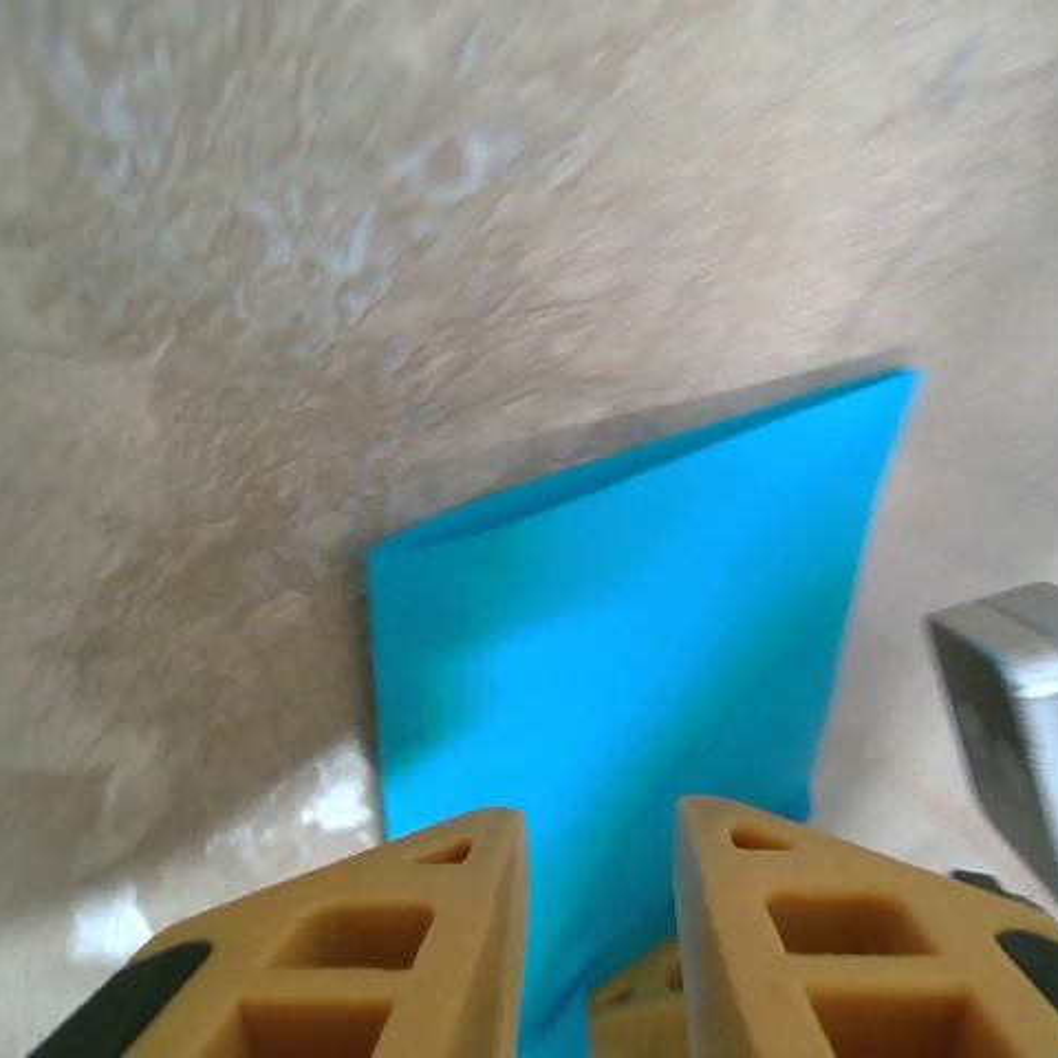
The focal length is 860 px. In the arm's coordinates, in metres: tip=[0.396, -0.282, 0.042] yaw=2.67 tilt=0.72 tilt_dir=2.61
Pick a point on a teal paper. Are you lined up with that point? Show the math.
Teal paper: pixel (607, 638)
Spot straight below the gripper: (483, 736)
Gap right in the picture ≈ 0.021 m
Gap up in the picture ≈ 0.006 m
Picture right, in the arm's axes = (cos(yaw), sin(yaw)) = (cos(2.67), sin(2.67)) = (-0.891, 0.454)
Picture up, in the arm's axes = (-sin(yaw), cos(yaw)) = (-0.454, -0.891)
Move = gap right * picture right + gap up * picture up = 0.021 * (-0.891, 0.454) + 0.006 * (-0.454, -0.891) = (-0.021, 0.004) m
New position = tip + move = (0.396, -0.282) + (-0.021, 0.004) = (0.375, -0.278) m
Distance to move = sqrt((-0.021)^2 + 0.004^2) = 0.021 m
Lined up (within 0.02 m)? 0.021 >= 0.02, so no
